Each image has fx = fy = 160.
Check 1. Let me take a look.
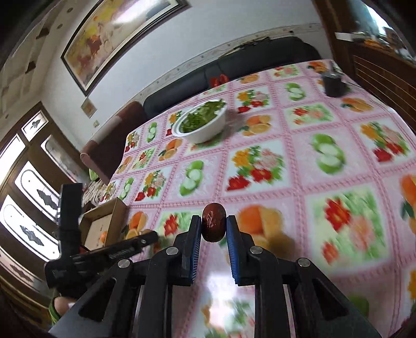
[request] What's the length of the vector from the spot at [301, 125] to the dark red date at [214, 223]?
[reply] 26.2 cm
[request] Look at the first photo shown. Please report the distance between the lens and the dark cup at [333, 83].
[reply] 24.0 cm
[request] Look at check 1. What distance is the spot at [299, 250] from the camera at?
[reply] 14.3 cm
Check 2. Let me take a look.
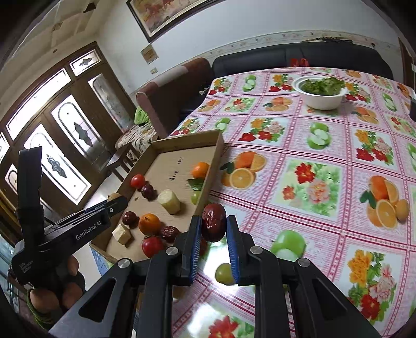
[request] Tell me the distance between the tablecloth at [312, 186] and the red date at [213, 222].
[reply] 16.9 cm
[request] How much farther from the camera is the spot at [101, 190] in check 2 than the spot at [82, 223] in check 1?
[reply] 210.1 cm
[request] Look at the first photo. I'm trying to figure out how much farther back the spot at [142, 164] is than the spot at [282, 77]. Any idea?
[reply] 10.3 cm
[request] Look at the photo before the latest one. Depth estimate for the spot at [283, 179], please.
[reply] 21.3 cm
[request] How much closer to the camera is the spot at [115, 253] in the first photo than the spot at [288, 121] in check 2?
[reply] 18.5 cm
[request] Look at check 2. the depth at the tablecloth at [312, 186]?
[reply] 19.9 cm
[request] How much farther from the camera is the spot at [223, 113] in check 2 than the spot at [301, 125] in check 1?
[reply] 18.8 cm
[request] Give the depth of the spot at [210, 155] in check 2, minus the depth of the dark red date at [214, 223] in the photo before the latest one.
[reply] 22.8 cm
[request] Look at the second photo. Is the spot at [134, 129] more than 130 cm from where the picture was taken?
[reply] yes
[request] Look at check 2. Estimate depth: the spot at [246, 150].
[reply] 30.8 cm
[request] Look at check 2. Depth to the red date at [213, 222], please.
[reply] 11.0 cm
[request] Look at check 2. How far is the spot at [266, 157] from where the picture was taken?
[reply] 27.4 cm
